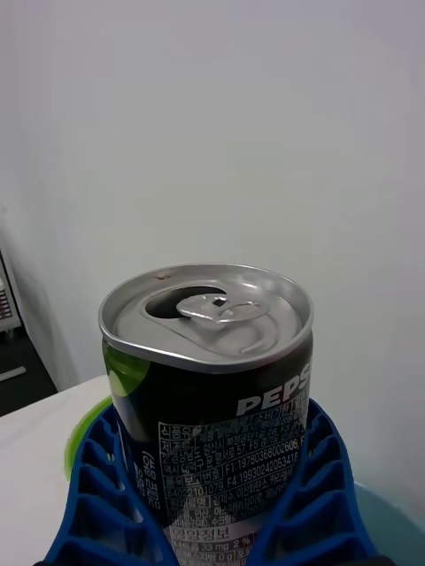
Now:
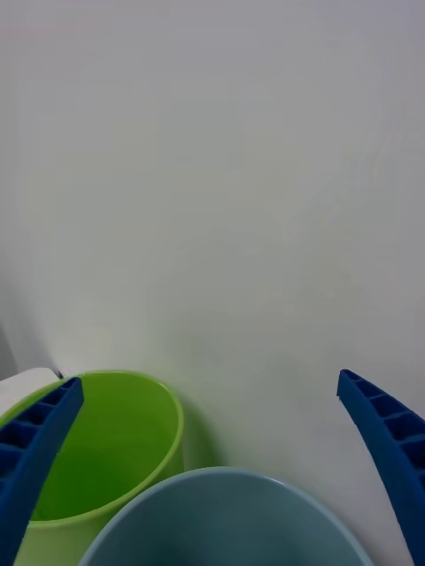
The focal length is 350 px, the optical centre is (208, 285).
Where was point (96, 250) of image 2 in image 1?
[160, 262]
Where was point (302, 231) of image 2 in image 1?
[369, 233]
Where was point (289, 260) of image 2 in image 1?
[357, 261]
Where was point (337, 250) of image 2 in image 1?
[406, 249]
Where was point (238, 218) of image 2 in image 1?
[304, 225]
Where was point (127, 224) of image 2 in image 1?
[192, 236]
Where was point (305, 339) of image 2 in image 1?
[375, 336]
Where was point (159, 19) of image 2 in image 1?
[224, 51]
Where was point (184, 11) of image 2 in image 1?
[248, 42]
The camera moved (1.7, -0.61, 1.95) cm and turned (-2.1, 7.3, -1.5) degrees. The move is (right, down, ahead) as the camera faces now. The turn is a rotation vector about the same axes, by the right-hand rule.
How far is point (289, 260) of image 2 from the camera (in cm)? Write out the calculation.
Same point in image 1: (357, 261)
Lens distortion: small
Without the rotation = (357, 261) rotated by (2.1, -7.3, 1.5) degrees = (308, 253)
Parallax in x = 308 - 289 = 19 px
Pixels from centre = 308 - 208 = 100 px
Depth = (focal length · move right - pixels from centre · move ahead) / parallax = (350 · 1.7 - 100 · 1.95) / 19 = (595 - 195) / 19 = 400 / 19 = 21.1 cm
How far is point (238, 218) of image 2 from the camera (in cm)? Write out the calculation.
Same point in image 1: (304, 225)
Lens distortion: small
Without the rotation = (304, 225) rotated by (2.1, -7.3, 1.5) degrees = (260, 215)
Parallax in x = 260 - 238 = 22 px
Pixels from centre = 260 - 208 = 52 px
Depth = (focal length · move right - pixels from centre · move ahead) / parallax = (350 · 1.7 - 52 · 1.95) / 22 = (595 - 101.4) / 22 = 493.6 / 22 = 22.4 cm
